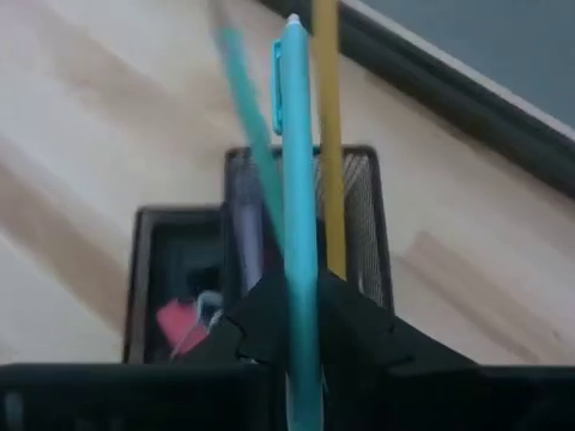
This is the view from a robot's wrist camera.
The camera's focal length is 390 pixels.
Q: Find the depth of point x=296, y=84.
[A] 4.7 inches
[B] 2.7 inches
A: [A] 4.7 inches
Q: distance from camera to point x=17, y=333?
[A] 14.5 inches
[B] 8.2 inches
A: [B] 8.2 inches
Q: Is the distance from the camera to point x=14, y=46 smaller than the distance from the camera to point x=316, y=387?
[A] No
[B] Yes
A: [A] No
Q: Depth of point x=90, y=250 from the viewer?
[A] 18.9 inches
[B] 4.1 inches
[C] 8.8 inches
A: [C] 8.8 inches
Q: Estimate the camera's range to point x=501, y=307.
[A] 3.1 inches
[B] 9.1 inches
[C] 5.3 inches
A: [B] 9.1 inches
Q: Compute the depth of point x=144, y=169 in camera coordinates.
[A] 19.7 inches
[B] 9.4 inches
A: [B] 9.4 inches
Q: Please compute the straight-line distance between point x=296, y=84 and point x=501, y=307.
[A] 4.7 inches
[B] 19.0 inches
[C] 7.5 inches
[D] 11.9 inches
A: [C] 7.5 inches
